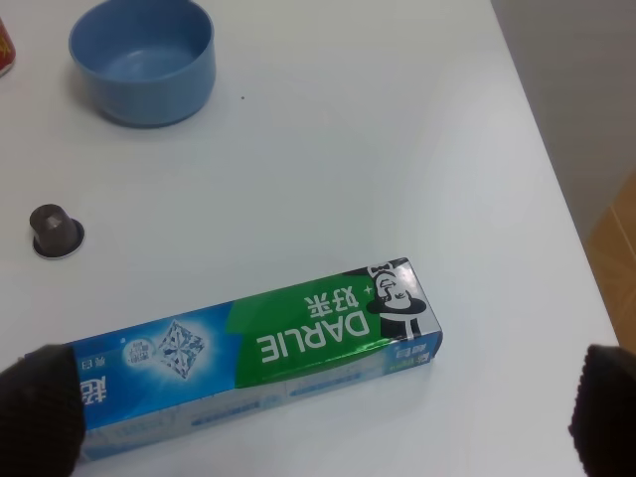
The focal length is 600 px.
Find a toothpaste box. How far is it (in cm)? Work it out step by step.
Location: (258, 358)
Endpoints: (235, 300), (266, 409)
Size in the image = √((266 − 235)² + (409 − 300)²) = 113 px
True size ≈ 6.3 cm
Distance from the camera = focal length × true size / size in the image = 600 × 6.3 / 113 = 33.5 cm
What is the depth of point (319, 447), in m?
0.332
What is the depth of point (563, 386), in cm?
35.8
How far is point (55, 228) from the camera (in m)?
0.402
